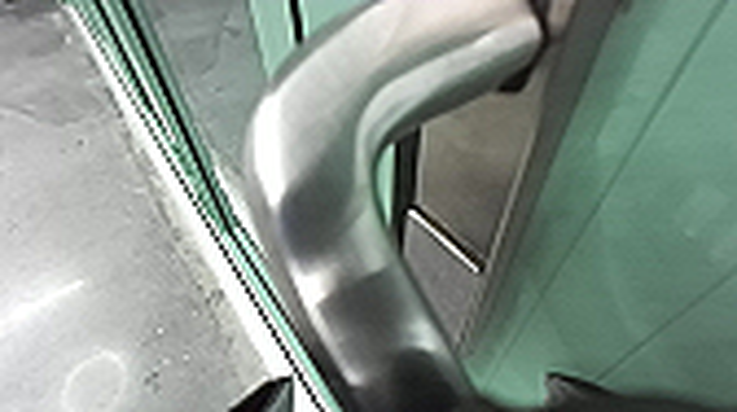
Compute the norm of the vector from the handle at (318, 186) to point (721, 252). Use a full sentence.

Taking depth into account, the handle at (318, 186) and point (721, 252) are 106 millimetres apart.

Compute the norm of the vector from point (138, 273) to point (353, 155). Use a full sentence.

Taking depth into account, point (138, 273) and point (353, 155) are 1403 millimetres apart.

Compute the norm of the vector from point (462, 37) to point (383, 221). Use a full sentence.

Taking depth into account, point (462, 37) and point (383, 221) are 40 millimetres apart.

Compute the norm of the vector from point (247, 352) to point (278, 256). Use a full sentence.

Taking depth into account, point (247, 352) and point (278, 256) are 1113 millimetres apart.

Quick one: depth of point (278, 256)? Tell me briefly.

The z-distance from the camera to point (278, 256) is 80 millimetres.

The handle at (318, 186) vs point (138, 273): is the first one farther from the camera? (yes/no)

No.

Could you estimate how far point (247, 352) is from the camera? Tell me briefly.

The image puts point (247, 352) at a depth of 1076 millimetres.

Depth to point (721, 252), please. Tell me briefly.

The distance from the camera to point (721, 252) is 103 millimetres.

